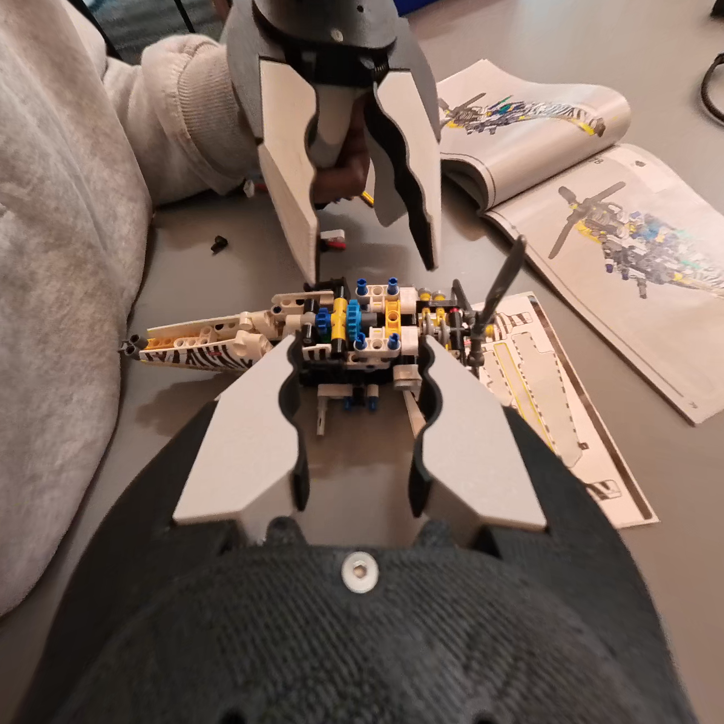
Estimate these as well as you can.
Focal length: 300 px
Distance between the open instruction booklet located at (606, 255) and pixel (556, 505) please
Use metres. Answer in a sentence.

The vector from the open instruction booklet located at (606, 255) to pixel (556, 505) has a length of 0.220 metres.

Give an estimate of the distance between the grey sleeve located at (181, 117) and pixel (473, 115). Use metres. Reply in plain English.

Straight-line distance, the grey sleeve located at (181, 117) to pixel (473, 115): 0.250 metres.

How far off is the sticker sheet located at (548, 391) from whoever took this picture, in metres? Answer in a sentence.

The sticker sheet located at (548, 391) appears at a camera distance of 0.184 metres.

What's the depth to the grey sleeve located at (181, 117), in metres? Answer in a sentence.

From the viewpoint of this photo, the grey sleeve located at (181, 117) is 0.237 metres away.

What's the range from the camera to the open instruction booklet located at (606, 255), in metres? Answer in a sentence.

The distance between the lens and the open instruction booklet located at (606, 255) is 0.210 metres.

